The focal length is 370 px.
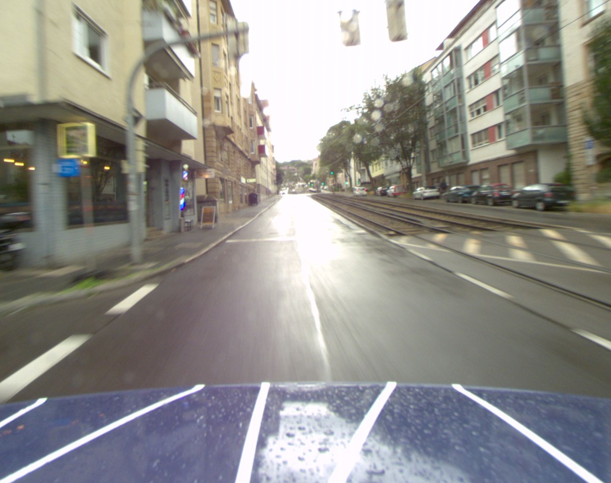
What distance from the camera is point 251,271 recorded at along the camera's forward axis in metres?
8.52

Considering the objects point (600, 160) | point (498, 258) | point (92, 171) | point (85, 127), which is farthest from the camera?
point (600, 160)

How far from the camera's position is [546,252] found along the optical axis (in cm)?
975

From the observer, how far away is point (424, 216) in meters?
23.9

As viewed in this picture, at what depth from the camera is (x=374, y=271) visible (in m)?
8.60

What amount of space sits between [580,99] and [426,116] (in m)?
19.9

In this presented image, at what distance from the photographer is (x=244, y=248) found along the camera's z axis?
12.4 metres

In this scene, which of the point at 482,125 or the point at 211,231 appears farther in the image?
the point at 482,125

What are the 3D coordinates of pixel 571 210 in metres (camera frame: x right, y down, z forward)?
(12.31, -1.58, 18.92)

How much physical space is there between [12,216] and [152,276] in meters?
3.63

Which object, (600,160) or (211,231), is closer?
(211,231)

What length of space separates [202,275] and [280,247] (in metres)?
5.14

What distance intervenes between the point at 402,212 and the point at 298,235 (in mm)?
13755

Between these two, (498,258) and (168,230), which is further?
(168,230)

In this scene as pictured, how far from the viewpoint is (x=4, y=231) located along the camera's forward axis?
696 centimetres

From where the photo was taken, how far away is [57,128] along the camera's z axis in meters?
7.81

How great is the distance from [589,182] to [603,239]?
595 inches

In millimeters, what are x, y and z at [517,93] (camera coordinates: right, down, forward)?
(16390, -11705, 30061)

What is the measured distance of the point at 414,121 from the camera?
40.7 meters

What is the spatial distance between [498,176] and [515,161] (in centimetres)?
278

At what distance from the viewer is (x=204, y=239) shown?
14277mm

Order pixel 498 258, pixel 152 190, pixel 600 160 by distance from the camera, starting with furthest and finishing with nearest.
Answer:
pixel 600 160, pixel 152 190, pixel 498 258

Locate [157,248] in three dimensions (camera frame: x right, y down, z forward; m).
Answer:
(-5.01, 0.21, 12.09)
